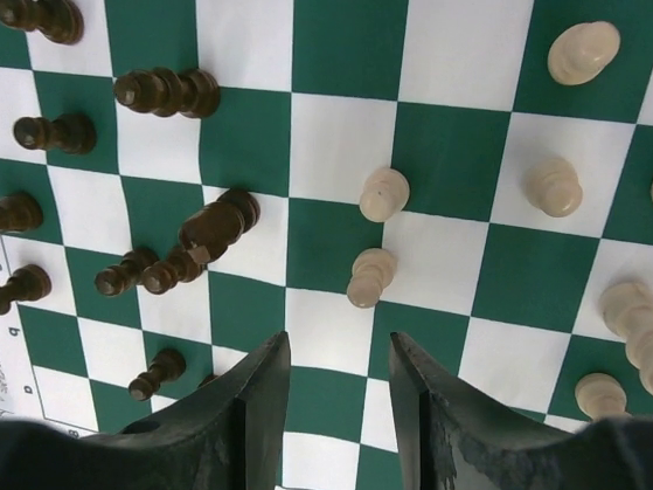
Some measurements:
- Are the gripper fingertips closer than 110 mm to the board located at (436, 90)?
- Yes.
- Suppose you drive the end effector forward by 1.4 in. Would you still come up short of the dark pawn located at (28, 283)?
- Yes.
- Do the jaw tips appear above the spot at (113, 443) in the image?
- Yes.
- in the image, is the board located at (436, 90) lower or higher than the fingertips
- Higher.
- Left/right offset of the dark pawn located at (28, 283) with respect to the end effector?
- Left: 14.5 cm.
